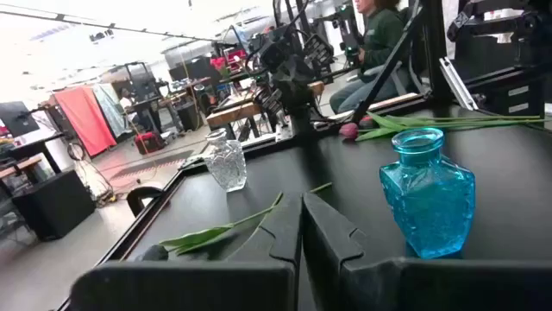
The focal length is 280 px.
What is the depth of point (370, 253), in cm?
6.1
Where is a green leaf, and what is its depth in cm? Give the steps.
Location: (192, 238)
Edges: (165, 246), (227, 230)
Span in the image = sqrt((227 - 165)^2 + (246 - 230)^2) = 64 px
True span: about 9.8 cm
Depth = focal length * true span / span in the image = 280 * 9.8 / 64 = 42.9 cm
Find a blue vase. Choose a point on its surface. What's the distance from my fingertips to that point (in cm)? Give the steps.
Where the fingertips would meet: pixel (303, 206), depth: about 11.0 cm
Blue vase: pixel (428, 184), depth: about 25.1 cm
Ahead = object depth - fingertip depth = 25.1 - 11.0 = 14.1 cm
Right of the fingertips: about 12.6 cm
Down from the fingertips: about 0.5 cm
Total distance = sqrt(ahead^2 + right^2 + down^2) = sqrt(14.1^2 + 12.6^2 + 0.5^2) = 18.9 cm
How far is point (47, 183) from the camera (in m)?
2.87
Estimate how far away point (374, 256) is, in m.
0.06
